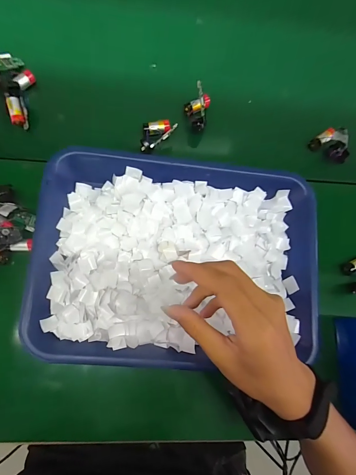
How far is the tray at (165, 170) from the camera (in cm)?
32.5
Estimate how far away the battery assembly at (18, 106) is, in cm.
34.2
